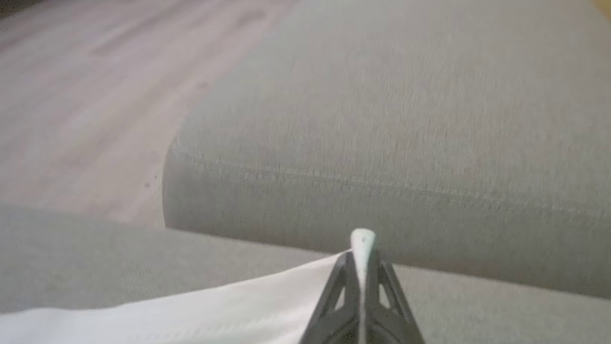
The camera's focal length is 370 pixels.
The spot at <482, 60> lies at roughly 15.8 in from the camera.
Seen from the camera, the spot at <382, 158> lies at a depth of 12.6 in.
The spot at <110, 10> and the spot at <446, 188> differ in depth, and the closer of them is the spot at <446, 188>.
